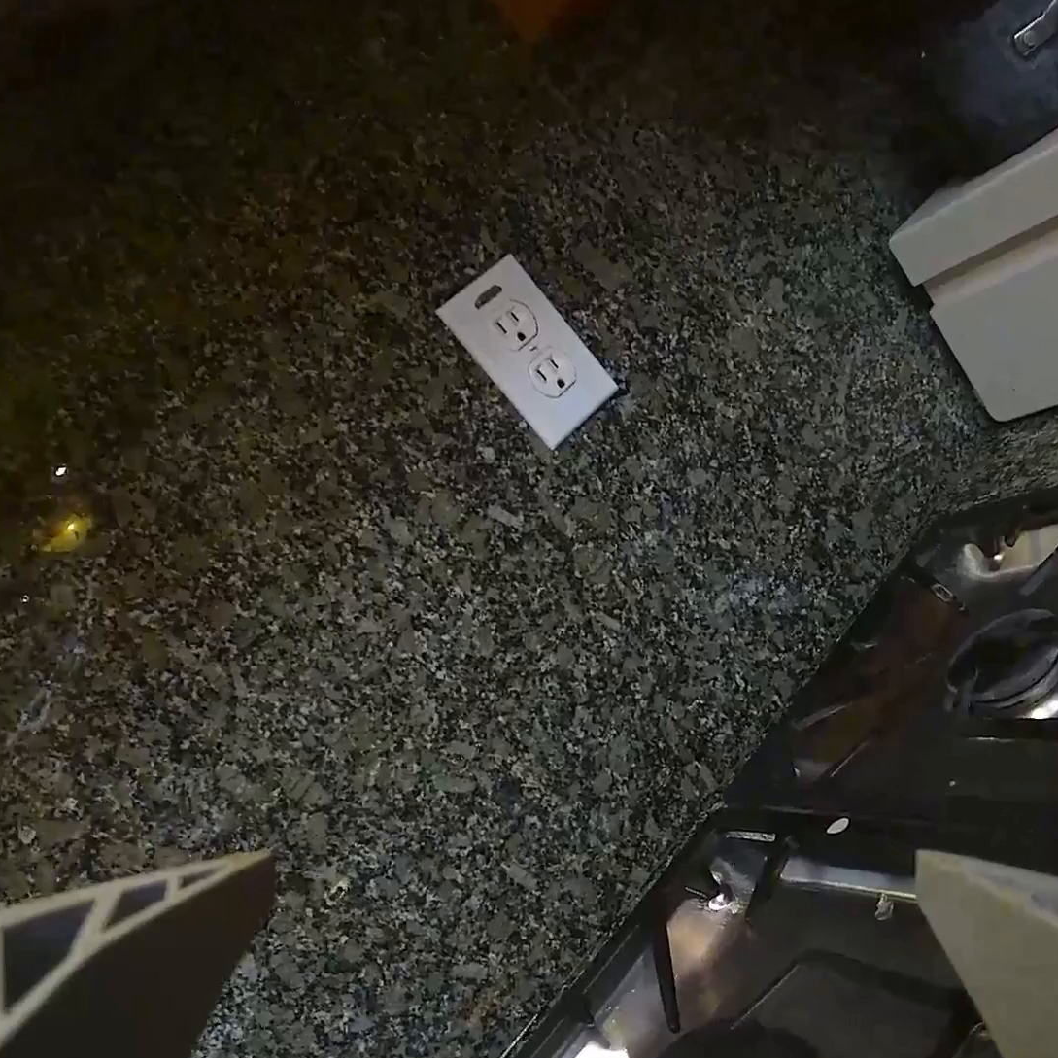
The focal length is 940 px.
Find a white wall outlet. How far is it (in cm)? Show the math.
Location: (502, 317)
Edges: (472, 282), (586, 418)
Apparent size = sqrt((586 - 472)**2 + (418 - 282)**2) = 177 px
Actual size ~ 11.2 cm
Depth = focal length * actual size / apparent size = 940 * 11.2 / 177 = 59.5 cm
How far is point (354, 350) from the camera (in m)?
0.552
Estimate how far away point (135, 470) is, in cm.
49.3
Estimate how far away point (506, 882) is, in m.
0.566
